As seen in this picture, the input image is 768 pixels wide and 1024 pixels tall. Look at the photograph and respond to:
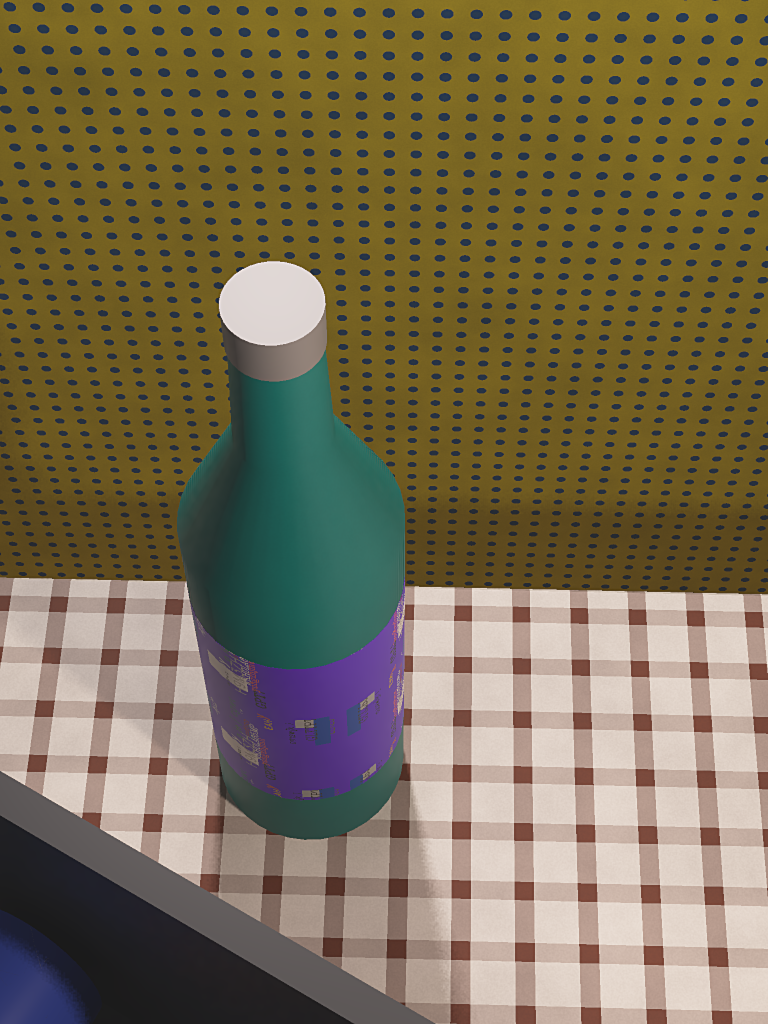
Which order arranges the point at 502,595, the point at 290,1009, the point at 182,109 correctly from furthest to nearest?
the point at 182,109 → the point at 502,595 → the point at 290,1009

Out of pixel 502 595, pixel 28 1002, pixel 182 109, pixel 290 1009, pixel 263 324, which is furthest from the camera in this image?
pixel 182 109

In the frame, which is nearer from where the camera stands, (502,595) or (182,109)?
(502,595)

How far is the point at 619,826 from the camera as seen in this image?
2.552 ft

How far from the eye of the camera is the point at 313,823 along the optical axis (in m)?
0.761

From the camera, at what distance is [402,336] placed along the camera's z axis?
1.159 metres

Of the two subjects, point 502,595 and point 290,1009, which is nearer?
point 290,1009

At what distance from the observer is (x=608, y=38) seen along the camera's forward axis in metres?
0.948

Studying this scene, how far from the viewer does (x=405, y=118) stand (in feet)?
3.281

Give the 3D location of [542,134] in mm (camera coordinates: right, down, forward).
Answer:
(83, -198, 1007)

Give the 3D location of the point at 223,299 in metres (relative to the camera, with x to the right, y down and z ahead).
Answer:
(-0.045, -0.060, 0.541)

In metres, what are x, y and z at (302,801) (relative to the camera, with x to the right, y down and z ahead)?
(-0.032, 0.112, 0.743)

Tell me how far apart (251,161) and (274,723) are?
43.6 cm

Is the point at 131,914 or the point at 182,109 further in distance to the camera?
the point at 182,109

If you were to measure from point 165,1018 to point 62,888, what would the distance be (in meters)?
0.096

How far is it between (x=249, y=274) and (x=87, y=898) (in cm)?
21.5

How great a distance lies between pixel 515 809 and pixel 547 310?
0.428 m

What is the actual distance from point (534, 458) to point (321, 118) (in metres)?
0.342

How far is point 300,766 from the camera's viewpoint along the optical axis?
71.5 cm

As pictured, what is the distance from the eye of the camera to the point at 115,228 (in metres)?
1.081

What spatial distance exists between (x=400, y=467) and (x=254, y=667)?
0.637 m

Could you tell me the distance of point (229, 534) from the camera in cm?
60.6

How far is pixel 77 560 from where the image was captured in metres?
1.398
